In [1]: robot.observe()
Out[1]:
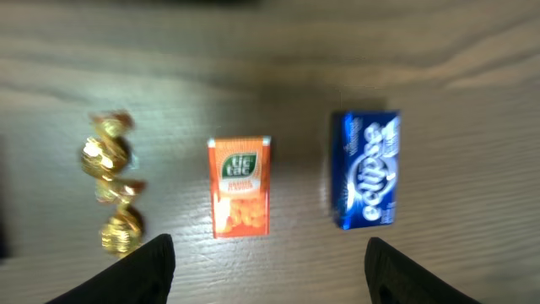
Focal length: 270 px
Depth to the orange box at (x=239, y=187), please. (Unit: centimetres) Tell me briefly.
The camera is 16.6 cm from the orange box at (x=239, y=187).
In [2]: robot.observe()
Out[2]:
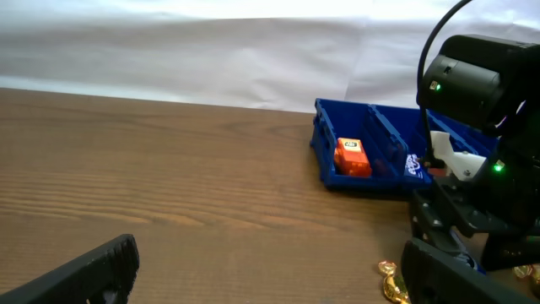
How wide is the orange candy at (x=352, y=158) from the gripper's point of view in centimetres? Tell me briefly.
4.6 cm
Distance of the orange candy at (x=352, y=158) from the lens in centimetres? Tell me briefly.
Close to 39.1 cm.
